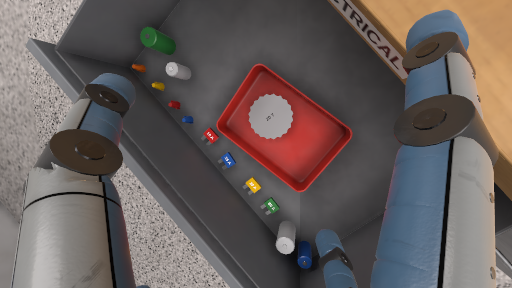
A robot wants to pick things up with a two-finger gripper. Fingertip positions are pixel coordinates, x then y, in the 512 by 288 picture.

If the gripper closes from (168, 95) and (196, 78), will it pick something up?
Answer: No

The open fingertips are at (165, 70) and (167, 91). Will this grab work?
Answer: No

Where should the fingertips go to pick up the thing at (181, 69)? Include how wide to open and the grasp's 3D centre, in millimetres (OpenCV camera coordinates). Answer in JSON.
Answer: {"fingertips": [[178, 84], [183, 59]], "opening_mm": 48, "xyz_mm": [-146, -140, 404]}

